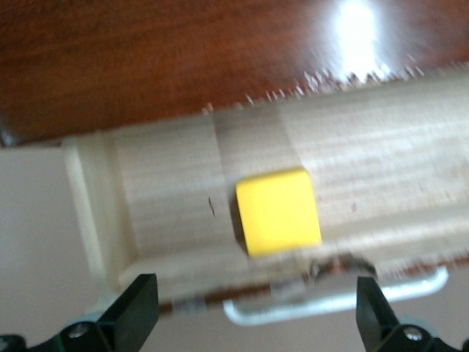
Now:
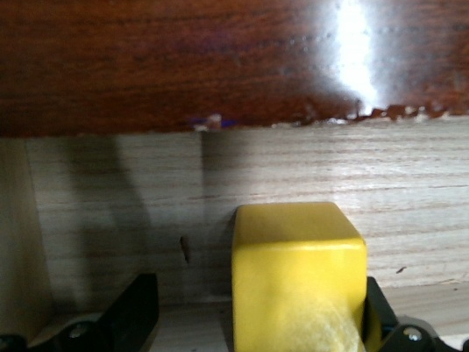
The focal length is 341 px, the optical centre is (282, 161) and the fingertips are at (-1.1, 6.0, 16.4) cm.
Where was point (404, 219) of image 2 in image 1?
[350, 172]
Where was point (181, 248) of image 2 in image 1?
[209, 206]
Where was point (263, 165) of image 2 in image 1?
[253, 147]
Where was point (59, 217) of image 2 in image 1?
[136, 193]
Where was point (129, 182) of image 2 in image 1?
[175, 167]
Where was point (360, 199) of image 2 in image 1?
[318, 163]
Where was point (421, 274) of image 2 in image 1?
[369, 210]
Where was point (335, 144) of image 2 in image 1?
[295, 128]
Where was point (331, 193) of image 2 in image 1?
[299, 161]
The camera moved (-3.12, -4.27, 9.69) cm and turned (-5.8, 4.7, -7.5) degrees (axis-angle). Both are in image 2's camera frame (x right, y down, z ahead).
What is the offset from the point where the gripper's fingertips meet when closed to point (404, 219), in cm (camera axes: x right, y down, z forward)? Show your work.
In image 1: (350, 172)
Lens distortion: small
Without the rotation = (350, 172) rotated by (5.8, -4.7, 7.5) degrees = (322, 144)
Shift in x = 322 - 404 = -82 px
Pixels from centre = 322 - 282 = 40 px
Depth = (focal length · move right - pixels from centre · move ahead) / shift = (341 · (-3.12) - 40 · 9.69) / (-82) = (-1063.92 - 387.6) / (-82) = -1451.52 / (-82) = 17.7 cm
Right of the camera = (x - centre x) · depth / focal length = (404 - 282) · 17.7 / 341 = 6.3 cm
Down from the camera = (y - centre y) · depth / focal length = (219 - 161) · 17.7 / 341 = 3.0 cm
Offset = (right, down, depth) - fingertips = (6.3, 3.0, 17.7) - (-1.1, 6.0, 16.4) = (7.4, -3.0, 1.3) cm
Would closing now pinch that exact spot? no
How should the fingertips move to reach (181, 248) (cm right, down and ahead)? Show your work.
In image 1: (209, 206)
Lens distortion: small
Without the rotation = (209, 206) rotated by (5.8, -4.7, 7.5) degrees = (177, 160)
Shift in y = 160 - 248 = -88 px
Pixels from centre = 160 - 161 = -1 px
Depth = (focal length · move down - pixels from centre · move ahead) / shift = (341 · (-4.27) - (-1) · 9.69) / (-88) = (-1456.07 - (-9.69)) / (-88) = -1446.38 / (-88) = 16.4 cm
Right of the camera = (x - centre x) · depth / focal length = (181 - 282) · 16.4 / 341 = -4.9 cm
Down from the camera = (y - centre y) · depth / focal length = (248 - 161) · 16.4 / 341 = 4.2 cm
Offset = (right, down, depth) - fingertips = (-4.9, 4.2, 16.4) - (-1.1, 6.0, 16.4) = (-3.8, -1.8, 0.0) cm
Would closing now pinch that exact spot? maybe
